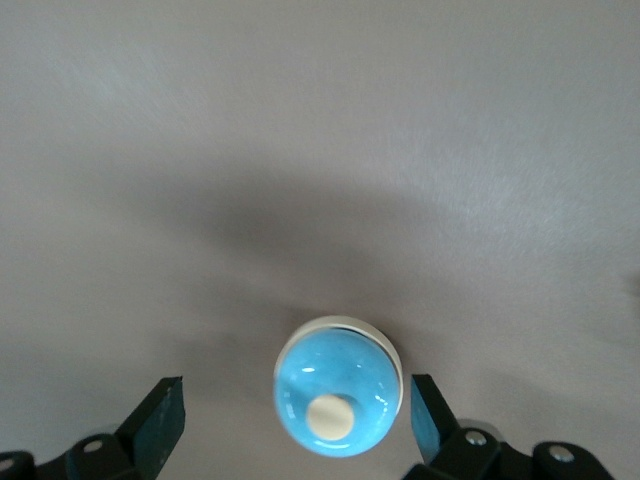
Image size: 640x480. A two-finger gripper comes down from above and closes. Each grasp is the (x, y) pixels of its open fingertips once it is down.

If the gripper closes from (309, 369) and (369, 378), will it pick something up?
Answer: No

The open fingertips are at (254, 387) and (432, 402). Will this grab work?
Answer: Yes

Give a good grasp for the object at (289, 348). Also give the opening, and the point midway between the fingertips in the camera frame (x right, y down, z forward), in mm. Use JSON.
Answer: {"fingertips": [[262, 350], [419, 397]], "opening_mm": 79, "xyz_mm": [8, 64, 186]}

